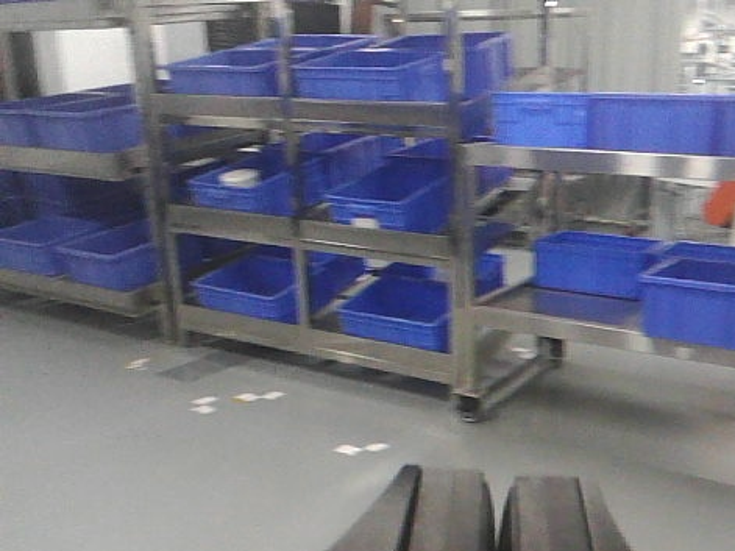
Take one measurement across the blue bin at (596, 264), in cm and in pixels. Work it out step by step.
Physical size ~ 21.1 cm
Edges: (593, 294), (600, 234)
Apparent size = sqrt((600 - 593)**2 + (294 - 234)**2) = 60 px
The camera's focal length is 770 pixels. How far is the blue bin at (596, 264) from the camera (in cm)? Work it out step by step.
Distance = focal length * physical size / apparent size = 770 * 21.1 / 60 = 270.8 cm
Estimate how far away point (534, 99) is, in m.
2.29
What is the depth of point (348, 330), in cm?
268.3
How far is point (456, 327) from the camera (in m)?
2.48
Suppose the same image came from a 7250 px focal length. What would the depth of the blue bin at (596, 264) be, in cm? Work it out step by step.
Distance = focal length * physical size / apparent size = 7250 * 21.1 / 60 = 2549.6 cm
